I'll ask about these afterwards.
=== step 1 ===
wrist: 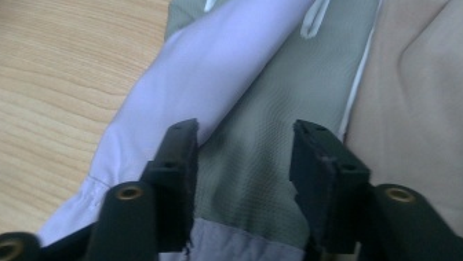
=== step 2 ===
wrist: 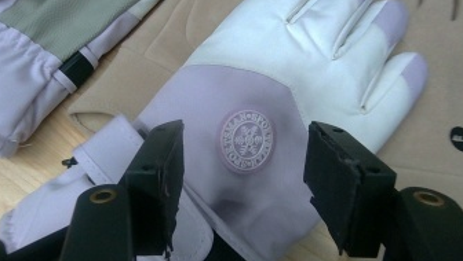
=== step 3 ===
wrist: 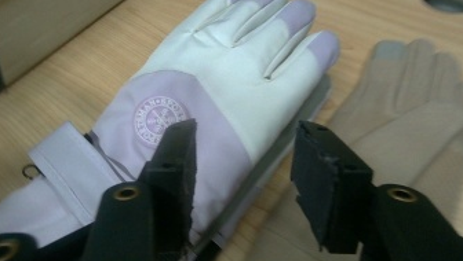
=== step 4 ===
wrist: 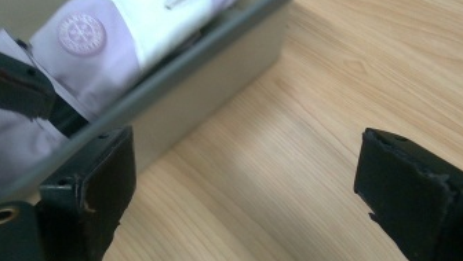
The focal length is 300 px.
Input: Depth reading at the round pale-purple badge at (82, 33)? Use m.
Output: 0.199
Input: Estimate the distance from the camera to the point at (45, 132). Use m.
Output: 0.177
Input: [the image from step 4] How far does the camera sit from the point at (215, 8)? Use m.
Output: 0.216
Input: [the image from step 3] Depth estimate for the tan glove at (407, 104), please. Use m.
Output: 0.205
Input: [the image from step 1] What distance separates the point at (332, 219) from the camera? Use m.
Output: 0.073
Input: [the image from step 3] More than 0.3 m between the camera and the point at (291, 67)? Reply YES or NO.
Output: NO
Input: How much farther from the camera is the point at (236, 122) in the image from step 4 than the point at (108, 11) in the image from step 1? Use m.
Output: 0.036
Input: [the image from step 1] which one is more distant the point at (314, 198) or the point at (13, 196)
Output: point at (13, 196)
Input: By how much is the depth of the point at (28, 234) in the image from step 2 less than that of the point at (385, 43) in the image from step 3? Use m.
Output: 0.122
